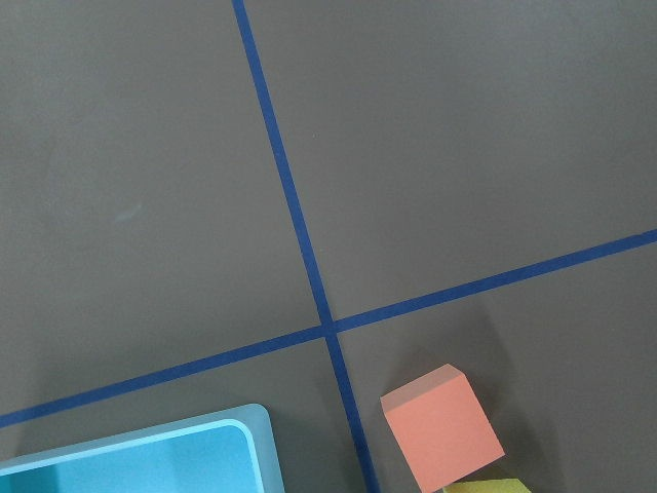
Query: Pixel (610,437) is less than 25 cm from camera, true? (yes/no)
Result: No.
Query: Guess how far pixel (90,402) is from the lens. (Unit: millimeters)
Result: 403 mm.
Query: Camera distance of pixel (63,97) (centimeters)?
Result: 43.4 cm.
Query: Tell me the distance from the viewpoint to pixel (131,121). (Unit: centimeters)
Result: 42.8 cm.
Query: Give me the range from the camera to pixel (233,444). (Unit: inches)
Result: 15.4 in.
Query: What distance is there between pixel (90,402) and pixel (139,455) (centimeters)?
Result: 6.1 cm.
